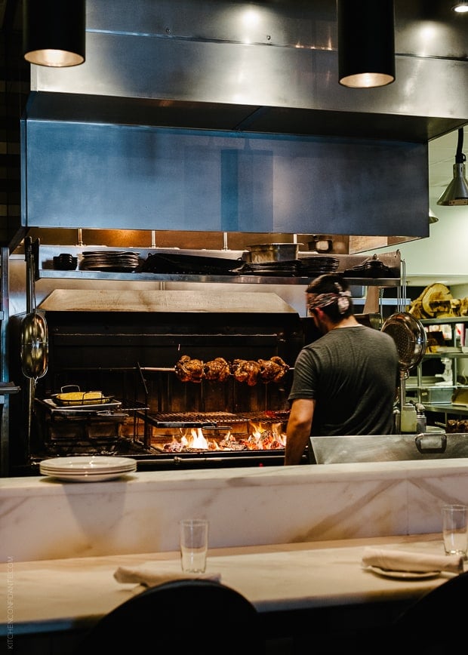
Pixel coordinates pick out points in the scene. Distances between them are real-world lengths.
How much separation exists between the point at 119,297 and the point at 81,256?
0.71 meters

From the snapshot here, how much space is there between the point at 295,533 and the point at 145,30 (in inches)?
98.1

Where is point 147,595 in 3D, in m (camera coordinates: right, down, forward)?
(-0.17, 0.53, 1.59)

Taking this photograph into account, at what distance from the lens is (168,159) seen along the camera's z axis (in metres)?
4.27

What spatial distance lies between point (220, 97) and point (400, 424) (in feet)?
6.75

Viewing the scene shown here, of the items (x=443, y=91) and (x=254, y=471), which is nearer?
(x=254, y=471)

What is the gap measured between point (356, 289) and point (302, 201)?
4.14 ft

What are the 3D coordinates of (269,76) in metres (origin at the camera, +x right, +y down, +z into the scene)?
(0.18, -1.25, 3.97)

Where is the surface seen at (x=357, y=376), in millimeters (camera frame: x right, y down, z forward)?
(595, 238, 3854)

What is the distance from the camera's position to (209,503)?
255 centimetres

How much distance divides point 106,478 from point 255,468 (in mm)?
571

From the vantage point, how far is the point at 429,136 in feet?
15.3

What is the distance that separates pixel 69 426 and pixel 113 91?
194 centimetres

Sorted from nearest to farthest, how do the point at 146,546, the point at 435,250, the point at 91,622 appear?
the point at 91,622 < the point at 146,546 < the point at 435,250

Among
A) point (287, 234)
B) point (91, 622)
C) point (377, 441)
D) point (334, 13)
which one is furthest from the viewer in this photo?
point (287, 234)

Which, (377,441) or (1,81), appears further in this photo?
(1,81)

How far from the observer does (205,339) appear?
5105mm

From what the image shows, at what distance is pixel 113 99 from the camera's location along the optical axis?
3787 millimetres

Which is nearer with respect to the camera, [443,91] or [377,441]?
[377,441]

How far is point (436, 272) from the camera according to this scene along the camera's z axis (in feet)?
33.0

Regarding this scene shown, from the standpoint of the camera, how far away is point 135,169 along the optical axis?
4.23 metres

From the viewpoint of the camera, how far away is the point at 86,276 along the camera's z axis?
4.07 meters

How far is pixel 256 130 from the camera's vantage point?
4.40 meters
